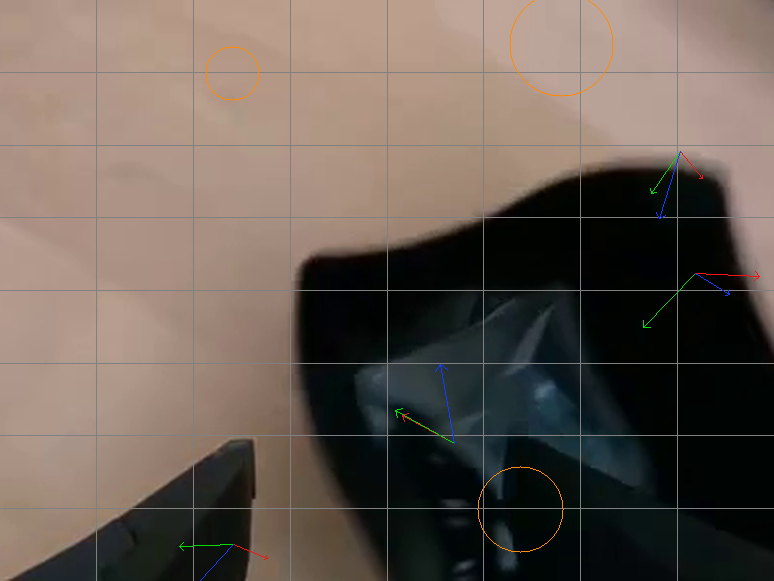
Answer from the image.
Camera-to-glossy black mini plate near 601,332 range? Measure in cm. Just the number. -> 11.7
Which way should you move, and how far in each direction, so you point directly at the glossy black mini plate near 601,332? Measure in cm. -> 4.3 to the right / 1.9 up
